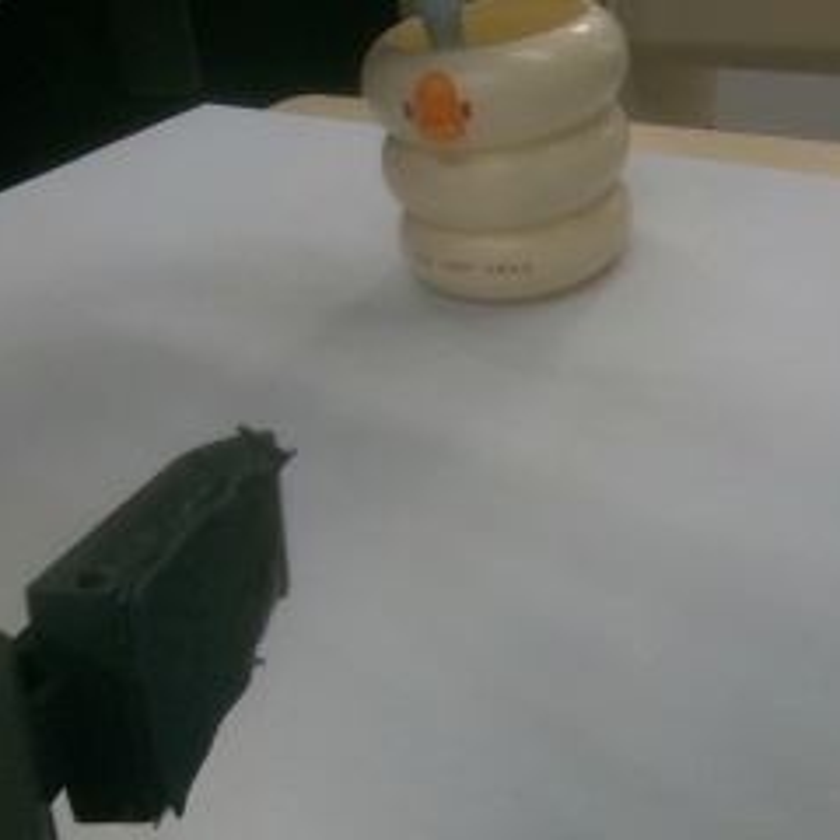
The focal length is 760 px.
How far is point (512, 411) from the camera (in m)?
0.266
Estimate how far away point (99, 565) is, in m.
0.065
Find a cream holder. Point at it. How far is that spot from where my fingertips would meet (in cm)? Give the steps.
Where the fingertips would meet: at (566, 478), depth ≈ 11.2 cm
Cream holder: at (498, 113), depth ≈ 26.6 cm
Forward = object depth - fingertip depth = 26.6 - 11.2 = 15.4 cm
Right of the fingertips ≈ -1.1 cm
Down from the fingertips ≈ -11.6 cm
Total distance = sqrt(forward^2 + right^2 + down^2) = sqrt(15.4^2 + (-1.1)^2 + (-11.6)^2) = 19.3 cm
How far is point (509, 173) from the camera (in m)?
0.281
